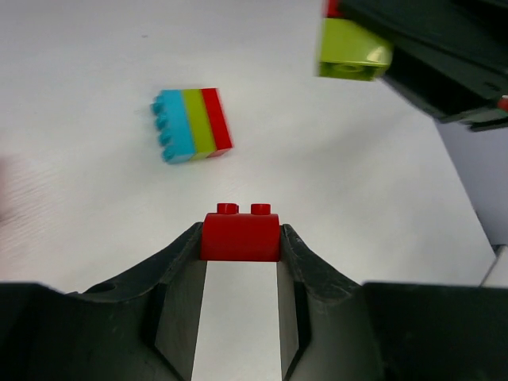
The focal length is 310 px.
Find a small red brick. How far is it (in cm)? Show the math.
Pixel: (240, 236)
Edges: (203, 231), (280, 233)
Apparent size = √((280 - 203)² + (233 - 231)²) = 77 px
Actual size ≈ 3.2 cm
Distance from the camera = focal length · actual size / apparent size = 310 · 3.2 / 77 = 12.9 cm
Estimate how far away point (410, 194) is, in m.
0.489
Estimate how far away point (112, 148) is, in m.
0.283
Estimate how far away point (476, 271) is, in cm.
54.8
